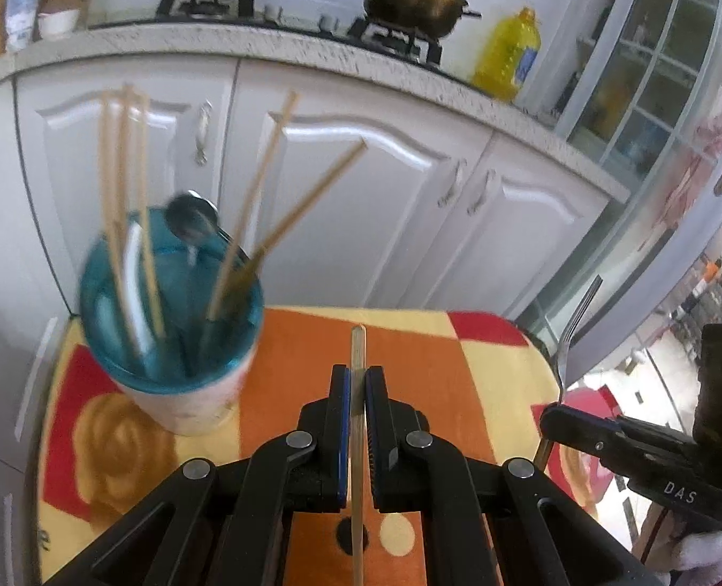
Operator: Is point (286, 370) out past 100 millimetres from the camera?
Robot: yes
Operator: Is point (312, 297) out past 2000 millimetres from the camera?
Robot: no
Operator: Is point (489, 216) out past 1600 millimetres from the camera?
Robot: no
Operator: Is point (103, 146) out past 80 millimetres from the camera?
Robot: yes
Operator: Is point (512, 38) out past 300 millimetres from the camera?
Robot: yes
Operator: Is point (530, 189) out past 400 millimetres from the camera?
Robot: yes
